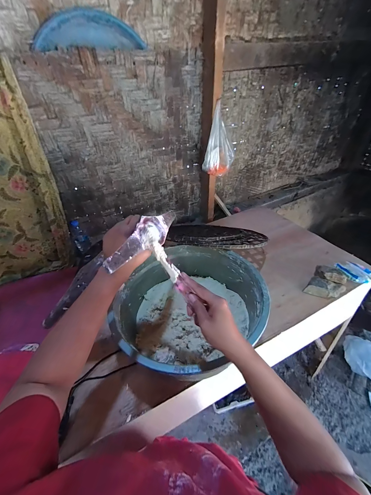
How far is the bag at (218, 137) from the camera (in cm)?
94.3
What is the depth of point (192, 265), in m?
0.512
